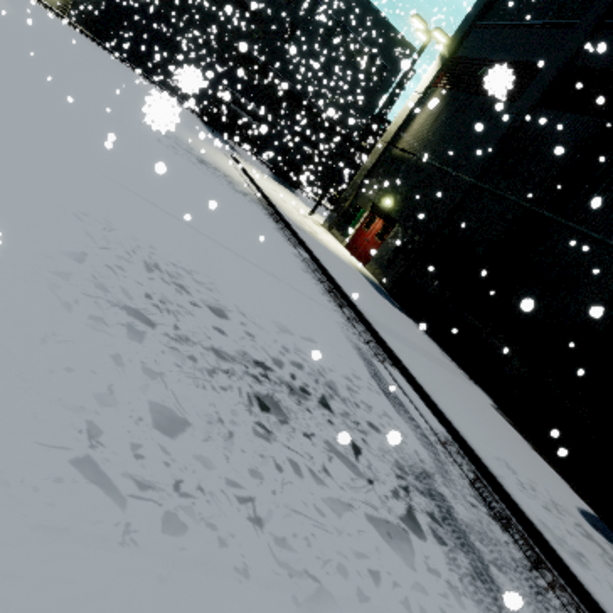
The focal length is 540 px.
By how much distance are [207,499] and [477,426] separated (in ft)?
26.6

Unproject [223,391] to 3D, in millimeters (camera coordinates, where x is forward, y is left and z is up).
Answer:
(5585, 884, -919)

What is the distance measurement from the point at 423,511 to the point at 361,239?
67.0ft

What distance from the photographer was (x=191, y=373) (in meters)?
5.50

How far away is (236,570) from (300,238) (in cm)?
1621

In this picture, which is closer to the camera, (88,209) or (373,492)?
(373,492)

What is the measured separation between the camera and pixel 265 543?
3.79m

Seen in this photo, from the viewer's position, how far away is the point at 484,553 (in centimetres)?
619

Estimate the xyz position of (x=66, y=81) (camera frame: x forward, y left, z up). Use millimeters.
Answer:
(17621, 7450, 6778)

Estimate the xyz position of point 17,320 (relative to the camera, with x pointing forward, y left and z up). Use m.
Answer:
(4.35, 2.37, -0.13)

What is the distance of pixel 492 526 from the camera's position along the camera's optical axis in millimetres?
7183

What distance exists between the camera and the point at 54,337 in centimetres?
446

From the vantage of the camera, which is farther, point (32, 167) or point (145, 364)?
point (32, 167)

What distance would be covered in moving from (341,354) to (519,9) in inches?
812

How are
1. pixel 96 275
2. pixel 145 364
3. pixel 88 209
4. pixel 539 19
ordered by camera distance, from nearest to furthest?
pixel 145 364
pixel 96 275
pixel 88 209
pixel 539 19

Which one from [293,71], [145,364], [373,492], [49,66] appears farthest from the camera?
[293,71]

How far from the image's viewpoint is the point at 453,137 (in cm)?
2345

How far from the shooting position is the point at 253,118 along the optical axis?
39348mm

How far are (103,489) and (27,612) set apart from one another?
3.36ft

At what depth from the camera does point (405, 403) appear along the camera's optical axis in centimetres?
990

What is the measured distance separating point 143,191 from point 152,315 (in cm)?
597

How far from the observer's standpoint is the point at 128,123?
18.4 meters
